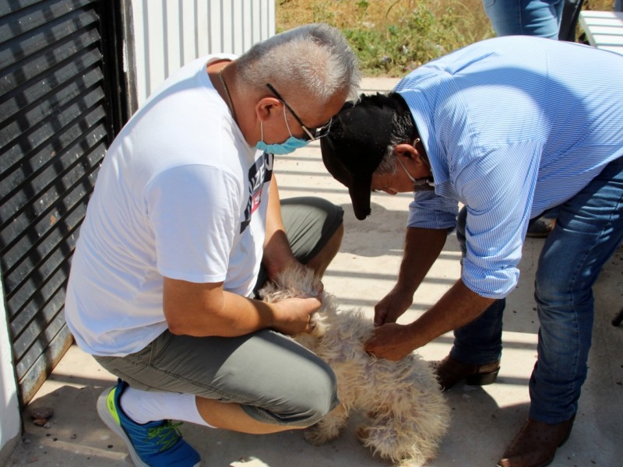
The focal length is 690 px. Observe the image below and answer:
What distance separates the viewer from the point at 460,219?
2.78 m

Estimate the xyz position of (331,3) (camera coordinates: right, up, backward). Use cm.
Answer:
(27, 309, -924)

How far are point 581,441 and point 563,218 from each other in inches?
40.6

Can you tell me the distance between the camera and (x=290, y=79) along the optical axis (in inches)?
82.3

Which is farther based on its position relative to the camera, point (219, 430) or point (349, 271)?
point (349, 271)

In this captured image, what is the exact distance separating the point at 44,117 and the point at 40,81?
0.15 meters

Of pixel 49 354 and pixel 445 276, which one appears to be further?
pixel 445 276

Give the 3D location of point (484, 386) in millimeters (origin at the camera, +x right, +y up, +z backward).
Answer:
(815, -719, -3236)

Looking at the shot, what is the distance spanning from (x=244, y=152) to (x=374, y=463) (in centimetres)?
140

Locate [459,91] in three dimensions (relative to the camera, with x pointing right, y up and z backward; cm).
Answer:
(49, 47, -228)

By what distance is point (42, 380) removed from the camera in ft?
10.2

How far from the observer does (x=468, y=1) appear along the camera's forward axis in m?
8.88

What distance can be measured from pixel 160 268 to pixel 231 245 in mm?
245

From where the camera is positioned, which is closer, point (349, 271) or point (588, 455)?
point (588, 455)

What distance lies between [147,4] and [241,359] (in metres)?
2.31

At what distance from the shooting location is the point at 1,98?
8.50 feet

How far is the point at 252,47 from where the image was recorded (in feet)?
7.22

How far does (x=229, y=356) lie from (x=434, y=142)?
101cm

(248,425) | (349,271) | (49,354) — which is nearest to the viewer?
(248,425)

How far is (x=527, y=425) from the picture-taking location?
112 inches

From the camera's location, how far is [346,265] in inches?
165

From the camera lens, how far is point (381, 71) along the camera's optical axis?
7484 mm

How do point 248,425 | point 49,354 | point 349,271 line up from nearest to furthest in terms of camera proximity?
1. point 248,425
2. point 49,354
3. point 349,271
